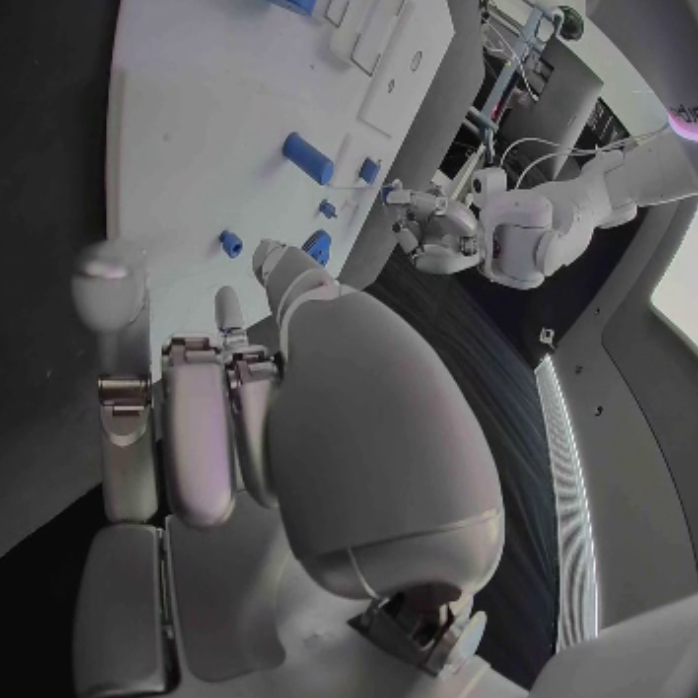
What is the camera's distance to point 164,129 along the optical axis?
0.276ft

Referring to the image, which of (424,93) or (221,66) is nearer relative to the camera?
(221,66)

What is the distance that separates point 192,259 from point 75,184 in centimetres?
8.5

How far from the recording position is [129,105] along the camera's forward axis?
0.06m

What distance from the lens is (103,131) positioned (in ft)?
0.23

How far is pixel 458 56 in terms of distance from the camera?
330 mm

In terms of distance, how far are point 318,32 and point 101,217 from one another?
0.549ft

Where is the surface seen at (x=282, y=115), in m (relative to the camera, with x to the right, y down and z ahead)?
(-0.039, -0.122, 0.142)

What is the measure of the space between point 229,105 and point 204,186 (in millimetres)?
40

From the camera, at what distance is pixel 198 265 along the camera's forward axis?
15.9 cm

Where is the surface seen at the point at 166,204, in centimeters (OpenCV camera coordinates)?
(-9.4, -6.1, 10.9)

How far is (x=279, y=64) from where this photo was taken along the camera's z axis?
0.398 feet

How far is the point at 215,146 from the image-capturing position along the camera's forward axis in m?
0.12

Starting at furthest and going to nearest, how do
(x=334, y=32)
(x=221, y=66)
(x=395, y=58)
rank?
(x=395, y=58)
(x=334, y=32)
(x=221, y=66)

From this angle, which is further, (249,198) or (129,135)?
(249,198)

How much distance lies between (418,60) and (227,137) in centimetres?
25.3

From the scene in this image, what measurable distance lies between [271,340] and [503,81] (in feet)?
5.12

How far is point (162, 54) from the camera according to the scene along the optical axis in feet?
0.21

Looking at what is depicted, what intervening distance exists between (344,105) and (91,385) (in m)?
0.29

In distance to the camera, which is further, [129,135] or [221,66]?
[221,66]

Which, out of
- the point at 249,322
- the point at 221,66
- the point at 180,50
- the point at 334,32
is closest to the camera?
the point at 180,50

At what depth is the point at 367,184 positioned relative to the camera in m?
0.33

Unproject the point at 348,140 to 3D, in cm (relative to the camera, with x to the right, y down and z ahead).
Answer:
(0.5, -16.6, 23.5)
